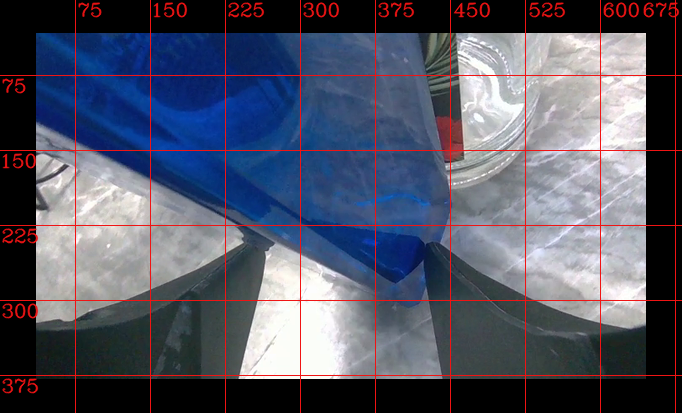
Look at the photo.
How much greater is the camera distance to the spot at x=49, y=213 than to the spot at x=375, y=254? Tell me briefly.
Close to 178 millimetres.

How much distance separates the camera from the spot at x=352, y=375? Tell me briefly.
Maybe 175 millimetres.

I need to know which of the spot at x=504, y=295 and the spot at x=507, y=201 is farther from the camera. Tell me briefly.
the spot at x=507, y=201

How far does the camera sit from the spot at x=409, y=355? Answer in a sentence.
I'd estimate 169 millimetres.

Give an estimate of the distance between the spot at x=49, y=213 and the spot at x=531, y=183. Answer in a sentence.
The distance is about 354 millimetres.

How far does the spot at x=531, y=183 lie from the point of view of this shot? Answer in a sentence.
It's about 175 millimetres away.

